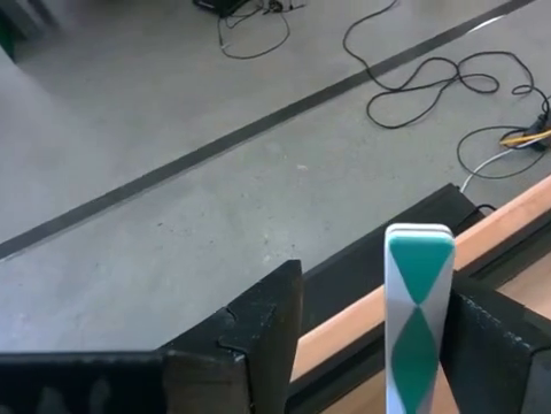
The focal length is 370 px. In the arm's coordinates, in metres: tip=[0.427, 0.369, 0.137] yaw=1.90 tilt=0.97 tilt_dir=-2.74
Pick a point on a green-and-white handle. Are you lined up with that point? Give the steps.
Green-and-white handle: at (419, 243)
Where the gripper would land if it went straight down: (369, 372)
Error right in the picture ≈ 0.012 m
Error up in the picture ≈ -0.008 m, after correcting for the viewing angle (in raw pixels, the point is above the landing spot)
Picture right, in the arm's axes = (cos(yaw), sin(yaw)) = (cos(1.90), sin(1.90)) = (-0.323, 0.946)
Picture up, in the arm's axes = (-sin(yaw), cos(yaw)) = (-0.946, -0.323)
Move = error right × picture right + error up × picture up = 0.012 × (-0.323, 0.946) + (-0.008) × (-0.946, -0.323) = (0.004, 0.014) m
Target = tip + move = (0.427, 0.369) + (0.004, 0.014) = (0.431, 0.383) m
Length of the move = √(0.004² + 0.014²) = 0.015 m
Lined up (within 0.02 m)? 0.015 < 0.02, so yes
